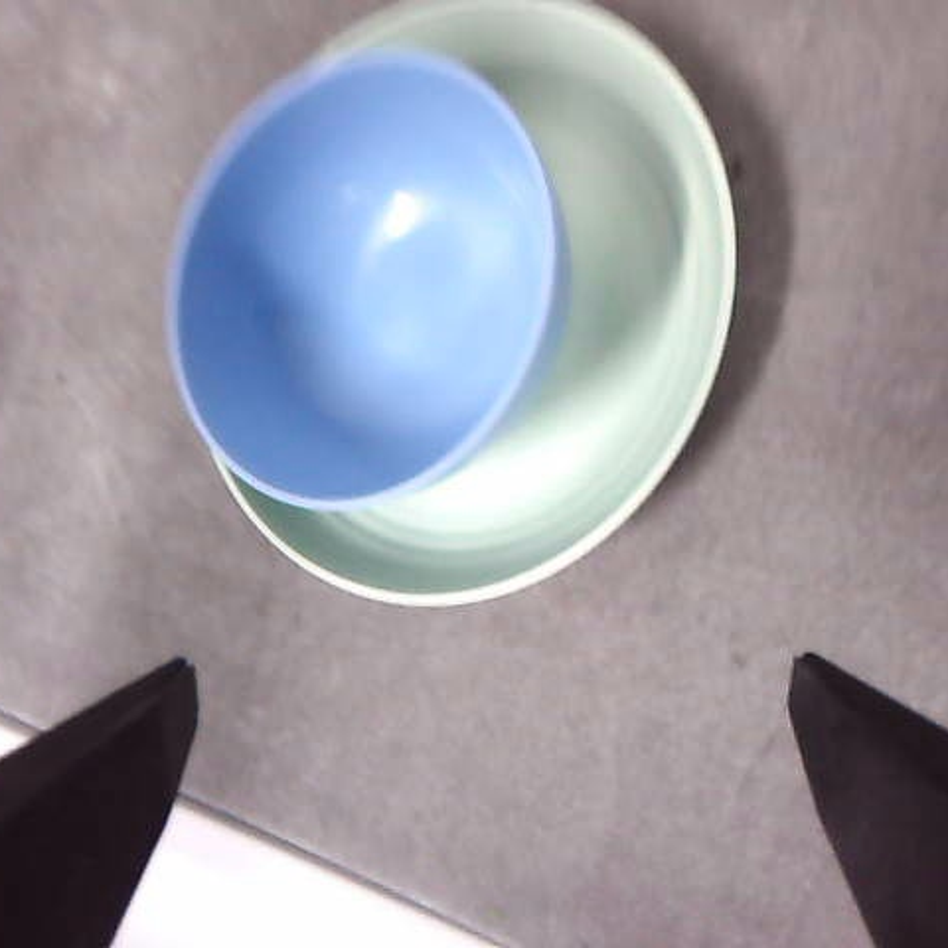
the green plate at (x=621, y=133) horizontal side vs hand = right
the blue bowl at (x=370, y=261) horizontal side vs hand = left
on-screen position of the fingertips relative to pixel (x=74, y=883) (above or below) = above
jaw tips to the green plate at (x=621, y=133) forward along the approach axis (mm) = 204
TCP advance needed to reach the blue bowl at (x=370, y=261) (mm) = 225
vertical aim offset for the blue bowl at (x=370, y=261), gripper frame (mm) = up 26
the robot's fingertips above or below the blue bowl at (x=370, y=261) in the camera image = below
